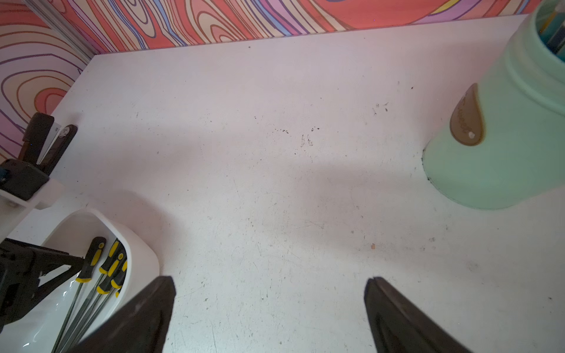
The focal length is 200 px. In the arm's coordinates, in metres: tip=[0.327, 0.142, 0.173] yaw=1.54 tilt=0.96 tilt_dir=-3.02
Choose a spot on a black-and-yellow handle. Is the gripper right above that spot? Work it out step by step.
Black-and-yellow handle: at (99, 241)
Where the gripper would land: (302, 287)
Offset right in the picture ≈ -0.324 m
Offset up in the picture ≈ 0.057 m
Picture right, in the arm's axes = (cos(yaw), sin(yaw)) = (cos(1.54), sin(1.54)) = (0.031, 1.000)
Picture up, in the arm's axes = (-sin(yaw), cos(yaw)) = (-1.000, 0.031)
Move = offset right × picture right + offset up × picture up = -0.324 × (0.031, 1.000) + 0.057 × (-1.000, 0.031) = (-0.067, -0.322) m
Goal = tip + move = (0.327, 0.142) + (-0.067, -0.322) = (0.260, -0.180) m
Distance to move = √((-0.067)² + (-0.322)²) = 0.329 m
Lined up (within 0.02 m)? 0.329 ≥ 0.02, so no
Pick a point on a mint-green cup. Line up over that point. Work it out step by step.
Mint-green cup: at (495, 157)
Where the gripper would land: (302, 287)
Offset right in the picture ≈ 0.172 m
Offset up in the picture ≈ 0.091 m
Picture right, in the arm's axes = (cos(yaw), sin(yaw)) = (cos(1.54), sin(1.54)) = (0.031, 1.000)
Picture up, in the arm's axes = (-sin(yaw), cos(yaw)) = (-1.000, 0.031)
Move = offset right × picture right + offset up × picture up = 0.172 × (0.031, 1.000) + 0.091 × (-1.000, 0.031) = (-0.086, 0.175) m
Goal = tip + move = (0.327, 0.142) + (-0.086, 0.175) = (0.241, 0.317) m
Distance to move = √((-0.086)² + 0.175²) = 0.195 m
Already lined up (within 0.02 m)? 0.195 ≥ 0.02, so no
